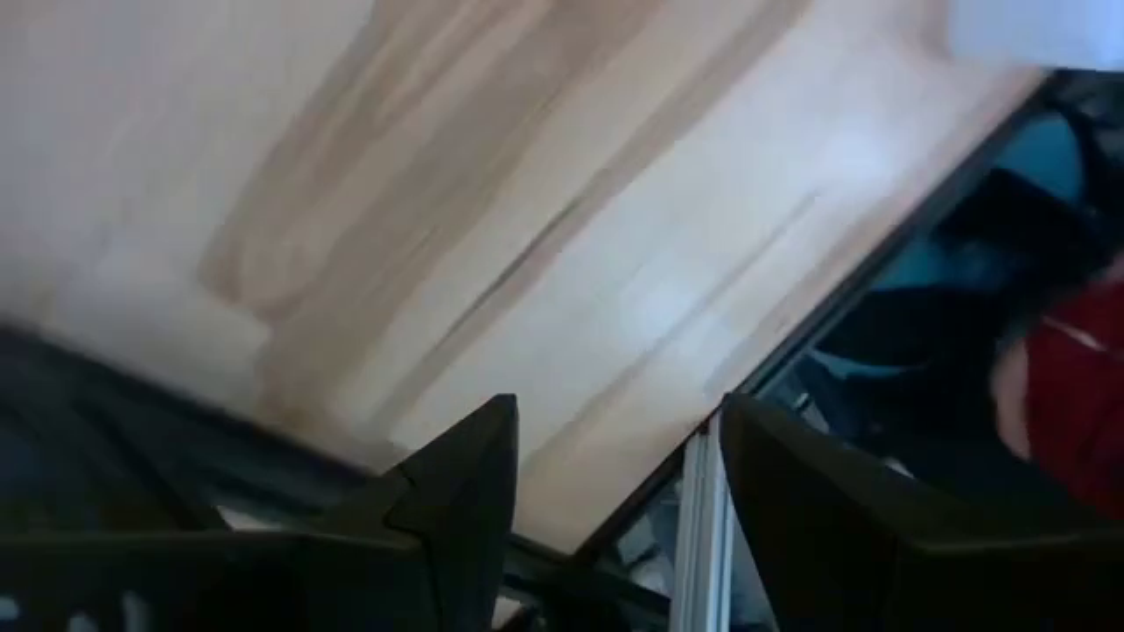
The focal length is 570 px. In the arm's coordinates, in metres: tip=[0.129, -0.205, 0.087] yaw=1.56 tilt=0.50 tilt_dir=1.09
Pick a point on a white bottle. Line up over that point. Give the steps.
White bottle: pixel (1063, 34)
Going straight down, the gripper lands at: (468, 237)
Gap right in the image: about 0.203 m
Gap up in the image: about 0.053 m
Image right, in the arm's axes = (cos(yaw), sin(yaw)) = (cos(1.56), sin(1.56)) = (0.011, 1.000)
Image up, in the arm's axes = (-sin(yaw), cos(yaw)) = (-1.000, 0.011)
Move = gap right * image right + gap up * image up = 0.203 * (0.011, 1.000) + 0.053 * (-1.000, 0.011) = (-0.051, 0.204) m
New position = tip + move = (0.129, -0.205) + (-0.051, 0.204) = (0.078, -0.001) m
Length of the move = sqrt((-0.051)^2 + 0.204^2) = 0.210 m
Lined up already (within 0.02 m)? 0.210 >= 0.02, so no
